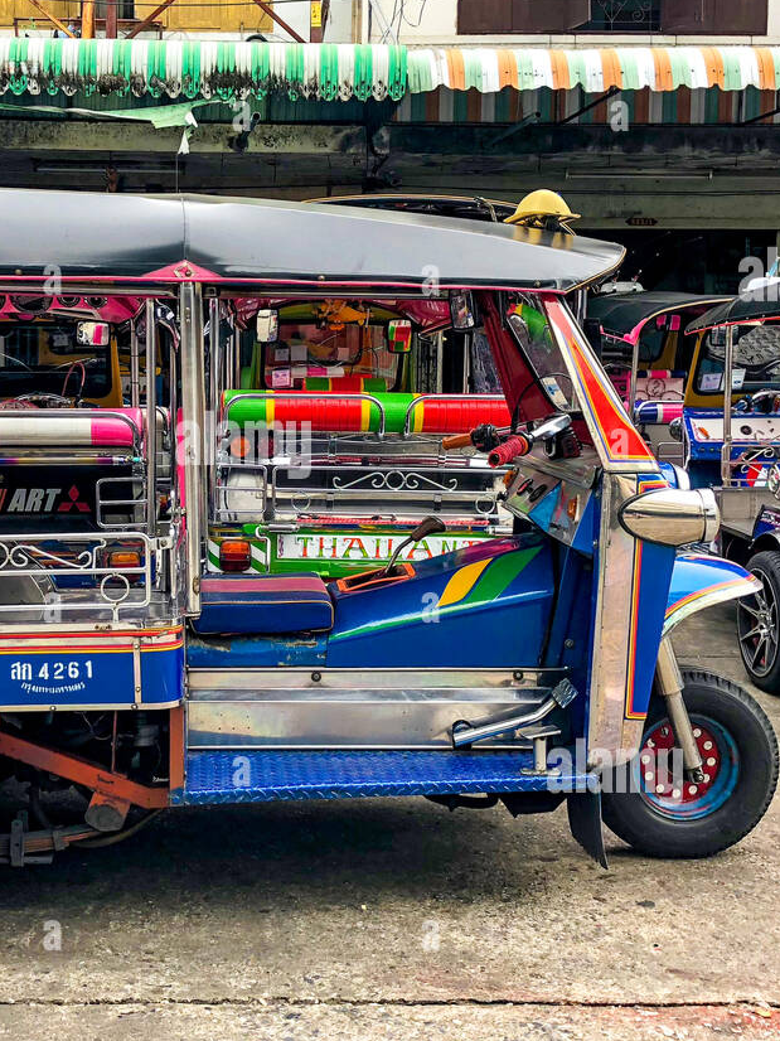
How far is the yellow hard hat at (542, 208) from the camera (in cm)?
451.6
